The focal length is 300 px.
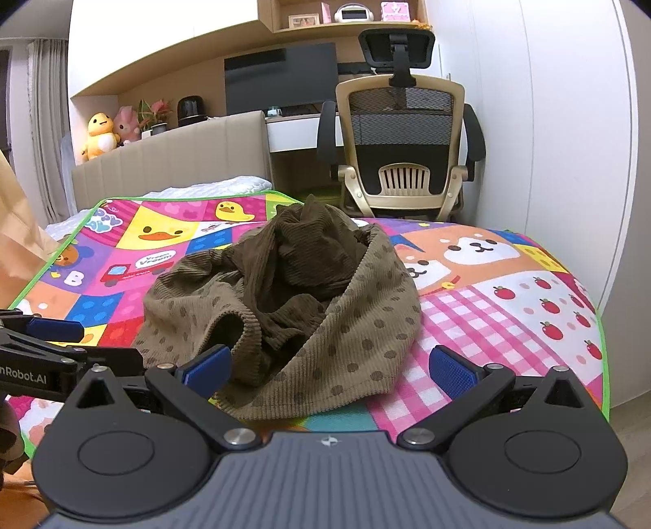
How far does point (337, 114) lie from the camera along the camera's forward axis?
1003mm

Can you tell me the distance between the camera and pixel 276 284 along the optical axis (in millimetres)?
308

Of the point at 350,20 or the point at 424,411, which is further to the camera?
the point at 350,20

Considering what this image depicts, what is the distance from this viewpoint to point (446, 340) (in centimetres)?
26.0

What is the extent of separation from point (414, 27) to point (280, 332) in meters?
1.866

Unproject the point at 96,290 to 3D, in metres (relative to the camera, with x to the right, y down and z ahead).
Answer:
(-0.407, 0.023, 0.412)

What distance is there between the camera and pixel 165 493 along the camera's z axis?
0.115ft

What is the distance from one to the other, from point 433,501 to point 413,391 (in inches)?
7.54

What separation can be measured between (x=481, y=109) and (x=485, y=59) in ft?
0.655

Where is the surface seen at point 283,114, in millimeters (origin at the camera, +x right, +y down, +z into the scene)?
(-263, -923, 1528)

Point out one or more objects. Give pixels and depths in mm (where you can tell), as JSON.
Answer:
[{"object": "beige headboard", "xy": [171, 159], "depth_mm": 1340}, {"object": "office chair", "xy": [401, 134], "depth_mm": 980}, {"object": "monitor", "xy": [281, 79], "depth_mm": 1485}, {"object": "white wardrobe", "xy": [549, 122], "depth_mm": 498}, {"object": "brown paper bag", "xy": [16, 240]}]

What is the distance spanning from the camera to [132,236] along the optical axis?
60.6 cm

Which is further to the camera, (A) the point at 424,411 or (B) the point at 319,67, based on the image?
(B) the point at 319,67

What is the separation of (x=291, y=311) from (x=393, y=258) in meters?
0.139

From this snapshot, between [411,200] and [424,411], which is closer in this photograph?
[424,411]

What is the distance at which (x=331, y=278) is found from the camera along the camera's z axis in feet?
1.032

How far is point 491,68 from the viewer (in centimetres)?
71.0

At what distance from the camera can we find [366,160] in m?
1.058
